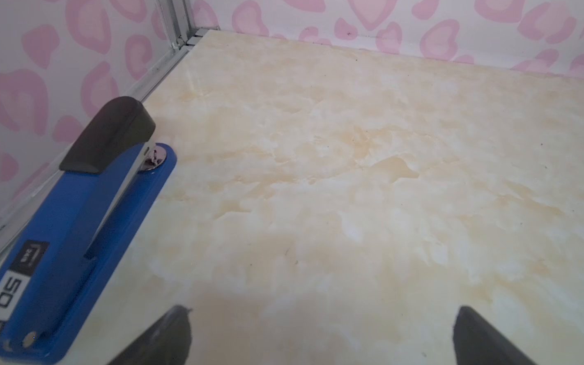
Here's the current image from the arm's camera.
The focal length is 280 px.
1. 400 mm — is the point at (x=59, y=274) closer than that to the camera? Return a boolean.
True
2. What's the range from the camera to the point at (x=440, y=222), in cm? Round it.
21 cm
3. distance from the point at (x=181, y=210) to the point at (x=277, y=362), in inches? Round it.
5 in
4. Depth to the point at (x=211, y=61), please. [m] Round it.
0.36 m
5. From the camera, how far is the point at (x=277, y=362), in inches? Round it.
6 in
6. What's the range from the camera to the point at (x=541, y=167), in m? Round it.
0.25 m
